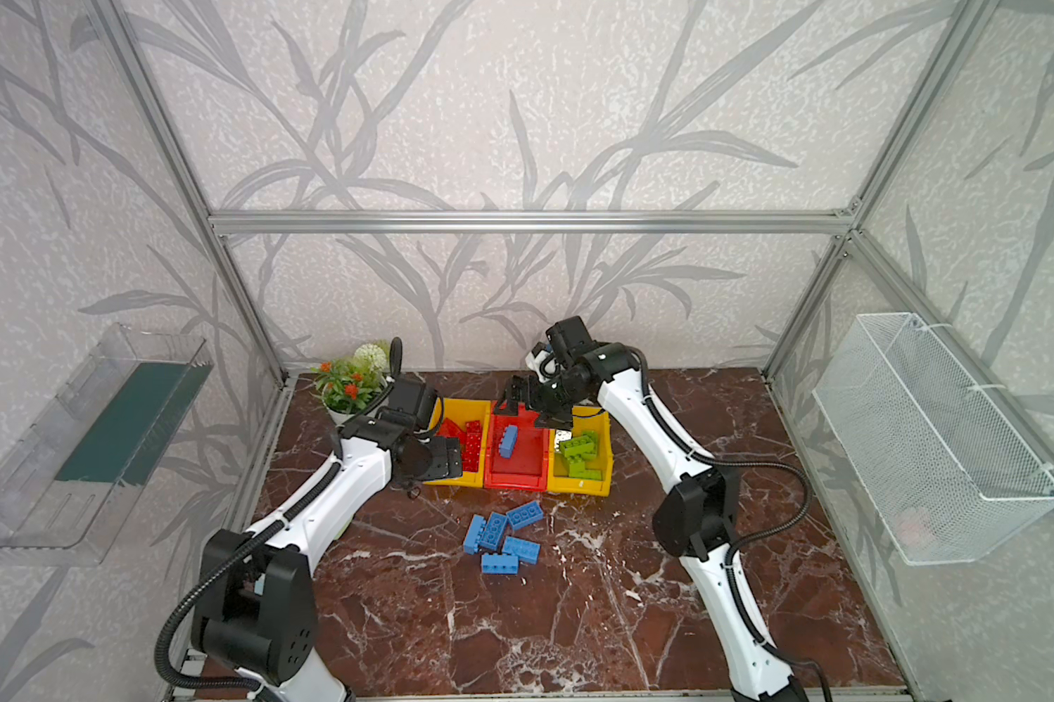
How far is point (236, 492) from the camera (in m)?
1.081
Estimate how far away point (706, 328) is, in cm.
119.2
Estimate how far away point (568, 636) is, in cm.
85.2
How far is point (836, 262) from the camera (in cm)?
101.0
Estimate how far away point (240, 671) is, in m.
0.504
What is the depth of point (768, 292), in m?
1.115
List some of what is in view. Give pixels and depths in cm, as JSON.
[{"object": "blue lego brick", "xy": [523, 517], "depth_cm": 96.6}, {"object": "blue lego brick", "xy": [499, 563], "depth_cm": 90.6}, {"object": "blue lego brick", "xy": [477, 522], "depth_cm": 95.1}, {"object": "green lego brick", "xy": [580, 449], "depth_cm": 104.3}, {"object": "green lego brick", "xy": [578, 470], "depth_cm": 102.8}, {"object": "blue lego brick tilted", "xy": [490, 536], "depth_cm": 94.4}]
